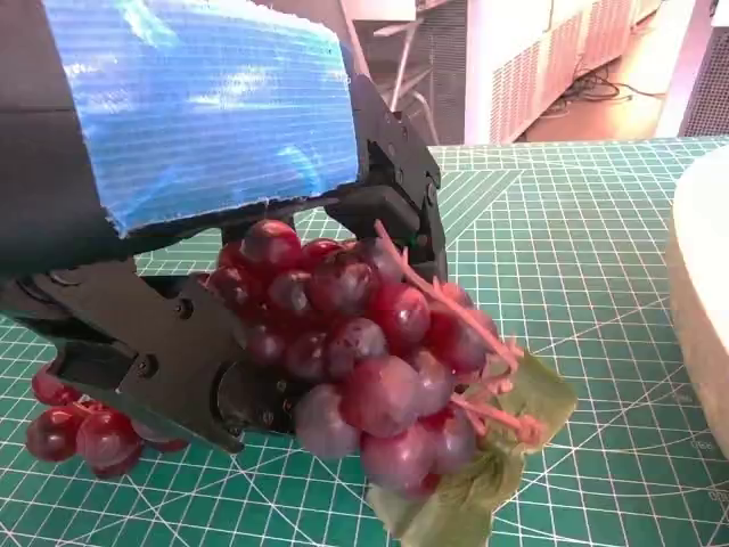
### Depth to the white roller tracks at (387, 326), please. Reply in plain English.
I don't see any white roller tracks in this image.

### Which lies at the greater depth: the spot at pixel (278, 55) or the grapes at (365, 352)? Reply in plain English.
My answer is the grapes at (365, 352).

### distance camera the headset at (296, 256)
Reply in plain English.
I don't see the headset anywhere in the frame.

